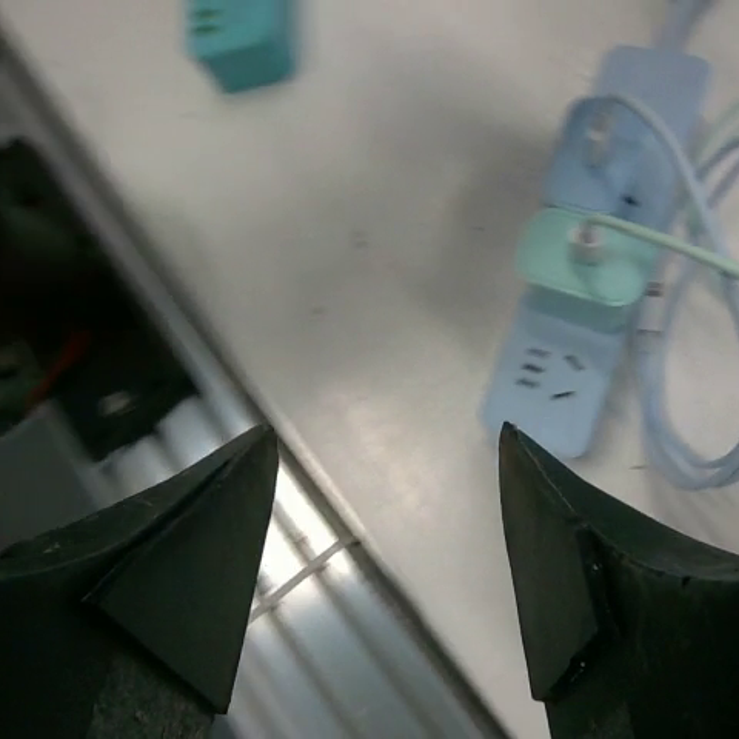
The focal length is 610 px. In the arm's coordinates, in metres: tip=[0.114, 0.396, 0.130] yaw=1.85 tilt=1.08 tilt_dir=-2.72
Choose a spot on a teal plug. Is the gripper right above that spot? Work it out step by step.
Teal plug: pixel (237, 37)
Spot straight below the gripper: (470, 457)
Offset right in the picture: about -0.108 m
Offset up in the picture: about 0.208 m
Picture right, in the arm's axes = (cos(yaw), sin(yaw)) = (cos(1.85), sin(1.85)) = (-0.276, 0.961)
Picture up, in the arm's axes = (-sin(yaw), cos(yaw)) = (-0.961, -0.276)
Move = offset right * picture right + offset up * picture up = -0.108 * (-0.276, 0.961) + 0.208 * (-0.961, -0.276) = (-0.170, -0.161) m
Goal = tip + move = (0.114, 0.396) + (-0.170, -0.161) = (-0.056, 0.235) m
Distance to move = sqrt((-0.170)^2 + (-0.161)^2) = 0.234 m
Lined up (within 0.02 m)? 0.234 >= 0.02, so no
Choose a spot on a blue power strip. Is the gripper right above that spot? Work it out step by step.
Blue power strip: pixel (564, 347)
Spot straight below the gripper: (470, 457)
Offset right in the picture: about 0.042 m
Offset up in the picture: about 0.042 m
Picture right, in the arm's axes = (cos(yaw), sin(yaw)) = (cos(1.85), sin(1.85)) = (-0.276, 0.961)
Picture up, in the arm's axes = (-sin(yaw), cos(yaw)) = (-0.961, -0.276)
Move = offset right * picture right + offset up * picture up = 0.042 * (-0.276, 0.961) + 0.042 * (-0.961, -0.276) = (-0.052, 0.029) m
Goal = tip + move = (0.114, 0.396) + (-0.052, 0.029) = (0.062, 0.425) m
Distance to move = sqrt((-0.052)^2 + 0.029^2) = 0.060 m
Lined up (within 0.02 m)? 0.060 >= 0.02, so no
